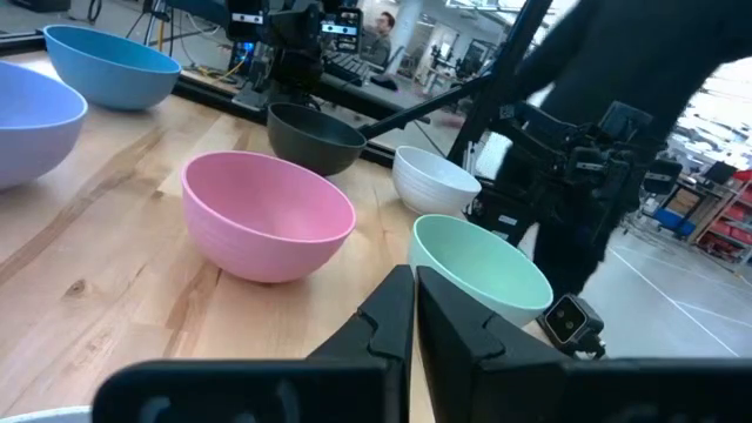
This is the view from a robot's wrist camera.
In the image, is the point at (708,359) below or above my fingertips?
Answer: below
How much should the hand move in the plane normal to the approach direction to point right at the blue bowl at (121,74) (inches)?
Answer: left: 11.3 inches, up: 2.3 inches
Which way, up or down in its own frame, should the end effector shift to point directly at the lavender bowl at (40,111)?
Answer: up
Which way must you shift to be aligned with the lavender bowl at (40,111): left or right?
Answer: left
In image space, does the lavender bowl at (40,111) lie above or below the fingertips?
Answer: above
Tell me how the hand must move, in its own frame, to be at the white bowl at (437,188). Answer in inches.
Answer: right: 2.5 inches, down: 3.1 inches, forward: 14.7 inches
